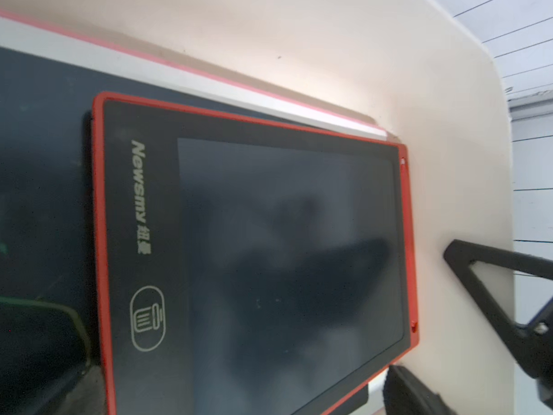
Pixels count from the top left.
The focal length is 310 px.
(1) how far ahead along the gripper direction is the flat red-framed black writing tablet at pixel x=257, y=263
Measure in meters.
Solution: It's 0.052 meters.
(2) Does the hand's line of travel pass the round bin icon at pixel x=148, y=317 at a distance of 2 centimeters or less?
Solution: no
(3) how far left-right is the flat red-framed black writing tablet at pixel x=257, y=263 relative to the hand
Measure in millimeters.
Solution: Maybe 10 millimeters right.
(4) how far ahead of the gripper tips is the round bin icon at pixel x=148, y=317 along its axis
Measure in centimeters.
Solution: Around 1.8 centimeters forward.
